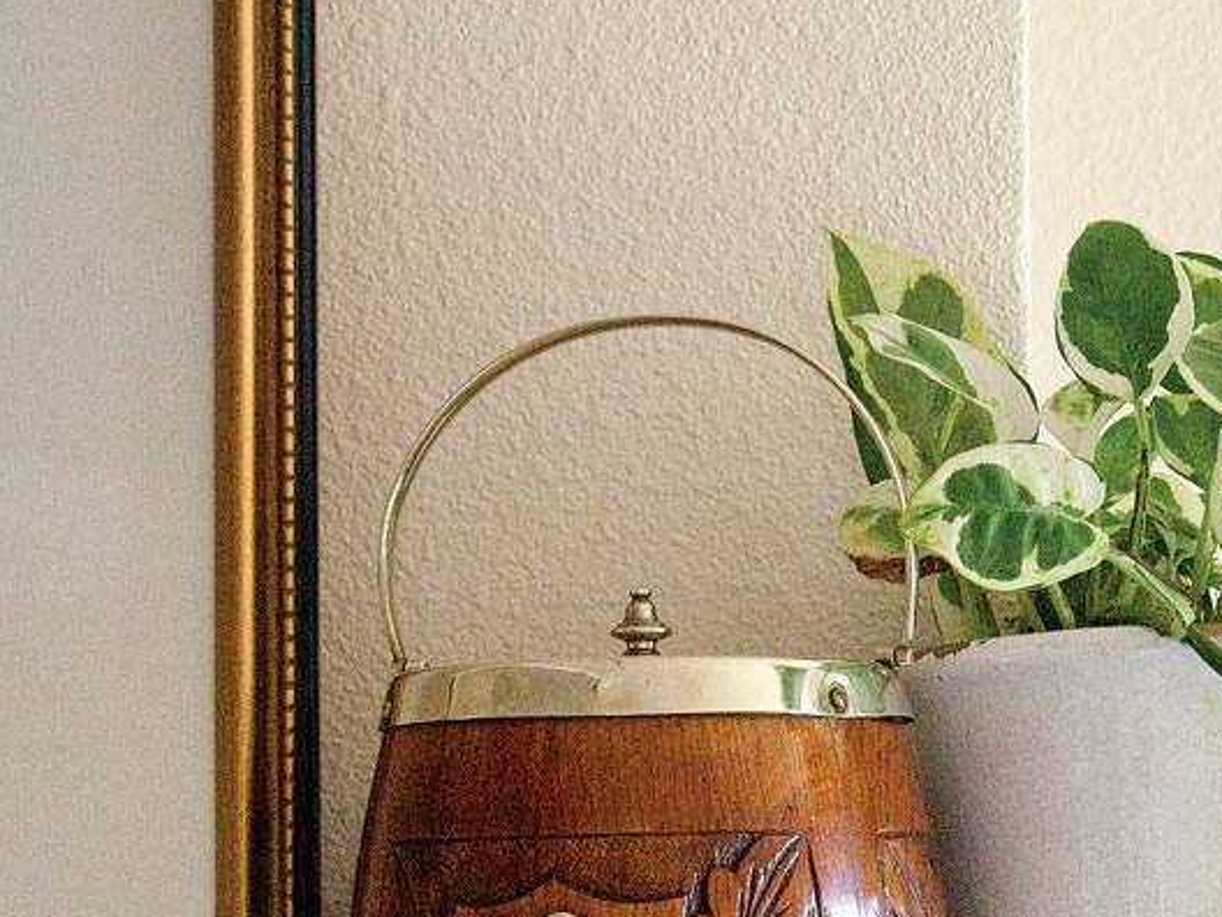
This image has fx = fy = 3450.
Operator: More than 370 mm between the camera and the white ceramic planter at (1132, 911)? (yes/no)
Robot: yes
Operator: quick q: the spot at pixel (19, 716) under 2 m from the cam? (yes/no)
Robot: yes
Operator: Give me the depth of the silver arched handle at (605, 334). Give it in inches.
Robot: 40.7
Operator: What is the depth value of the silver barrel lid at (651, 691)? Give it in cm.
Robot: 87.8
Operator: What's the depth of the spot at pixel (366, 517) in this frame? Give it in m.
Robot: 1.028
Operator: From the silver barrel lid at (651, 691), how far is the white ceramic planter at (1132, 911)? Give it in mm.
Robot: 143
